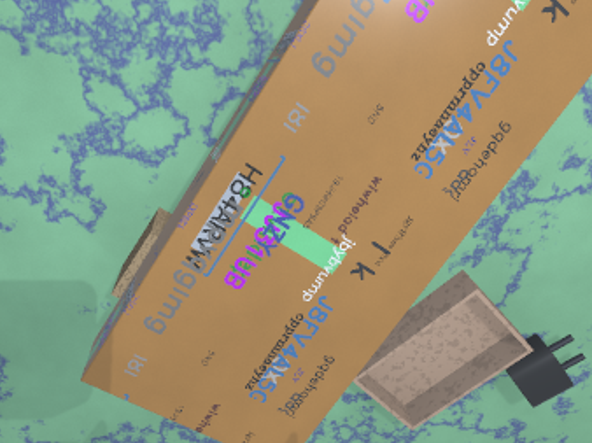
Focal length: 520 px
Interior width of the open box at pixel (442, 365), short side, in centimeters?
6cm.

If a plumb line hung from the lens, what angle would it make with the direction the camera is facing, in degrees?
25°.

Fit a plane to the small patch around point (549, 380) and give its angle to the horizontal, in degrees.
0°.

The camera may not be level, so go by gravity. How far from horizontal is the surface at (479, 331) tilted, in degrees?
0°.

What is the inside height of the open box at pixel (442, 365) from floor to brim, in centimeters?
2cm.

